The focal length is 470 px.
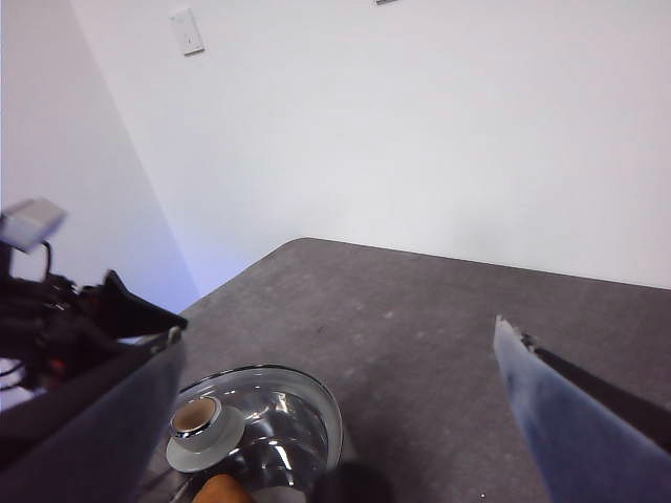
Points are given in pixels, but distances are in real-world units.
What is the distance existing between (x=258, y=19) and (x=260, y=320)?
1.854 feet

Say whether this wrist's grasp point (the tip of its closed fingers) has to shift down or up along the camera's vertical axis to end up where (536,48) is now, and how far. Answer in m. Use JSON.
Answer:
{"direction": "up", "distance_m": 0.301}

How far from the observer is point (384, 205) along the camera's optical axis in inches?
37.52

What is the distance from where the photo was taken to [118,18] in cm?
111.1

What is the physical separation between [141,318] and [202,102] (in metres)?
0.78

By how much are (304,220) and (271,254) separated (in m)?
0.11

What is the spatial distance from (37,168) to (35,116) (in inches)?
4.90

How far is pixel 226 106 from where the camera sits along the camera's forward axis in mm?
1061

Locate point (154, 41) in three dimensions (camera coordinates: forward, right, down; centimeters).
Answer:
(108.0, -43.0, -47.5)

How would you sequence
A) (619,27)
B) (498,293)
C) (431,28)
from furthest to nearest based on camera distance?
(498,293)
(431,28)
(619,27)

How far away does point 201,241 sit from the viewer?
141.0 cm

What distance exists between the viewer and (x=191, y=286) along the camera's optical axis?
152.3 centimetres

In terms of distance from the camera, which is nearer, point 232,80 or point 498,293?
point 498,293

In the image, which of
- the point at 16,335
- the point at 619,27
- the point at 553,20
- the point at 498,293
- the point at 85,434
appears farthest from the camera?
the point at 498,293

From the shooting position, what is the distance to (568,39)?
620 mm

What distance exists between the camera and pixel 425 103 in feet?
2.58

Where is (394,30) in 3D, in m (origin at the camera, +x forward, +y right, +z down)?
(0.757, 0.081, -0.350)

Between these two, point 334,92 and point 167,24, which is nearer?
point 334,92

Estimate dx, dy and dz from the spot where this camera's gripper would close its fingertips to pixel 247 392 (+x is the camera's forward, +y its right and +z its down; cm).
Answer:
(35.4, -9.9, 12.1)

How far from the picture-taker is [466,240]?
2.890 feet

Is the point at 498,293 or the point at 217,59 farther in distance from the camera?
the point at 217,59

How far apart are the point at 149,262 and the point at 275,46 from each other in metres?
0.81

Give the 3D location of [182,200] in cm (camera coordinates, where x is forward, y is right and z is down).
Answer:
(135.8, -46.1, -14.2)

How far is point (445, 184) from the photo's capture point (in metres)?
0.85

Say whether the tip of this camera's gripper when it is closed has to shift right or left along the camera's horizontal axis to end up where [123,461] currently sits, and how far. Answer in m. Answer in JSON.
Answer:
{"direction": "left", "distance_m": 0.024}

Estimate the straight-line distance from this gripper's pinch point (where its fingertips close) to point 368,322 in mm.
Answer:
667

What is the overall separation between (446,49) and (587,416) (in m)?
0.73
